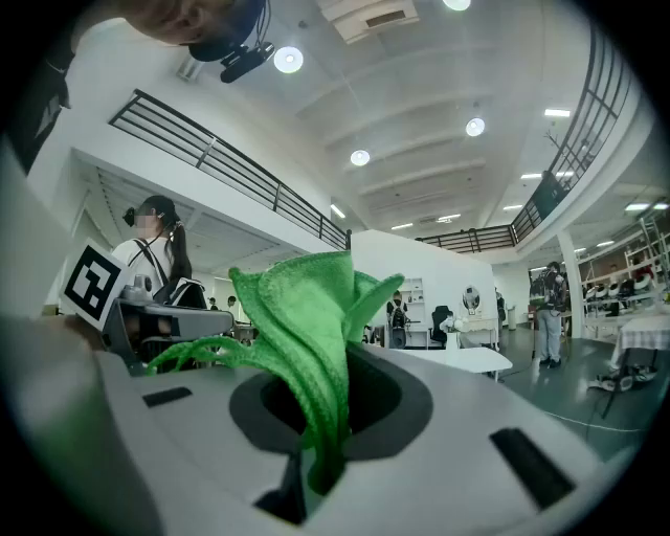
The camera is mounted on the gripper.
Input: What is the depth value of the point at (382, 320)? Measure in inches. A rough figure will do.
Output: 148
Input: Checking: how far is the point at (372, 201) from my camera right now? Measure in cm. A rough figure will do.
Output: 671
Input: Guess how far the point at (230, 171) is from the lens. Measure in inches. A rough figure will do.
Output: 84
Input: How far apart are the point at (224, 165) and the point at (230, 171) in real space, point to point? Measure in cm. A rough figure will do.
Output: 14
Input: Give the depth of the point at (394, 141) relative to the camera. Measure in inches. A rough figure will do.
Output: 157
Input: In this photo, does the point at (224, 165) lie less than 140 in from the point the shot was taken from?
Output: yes
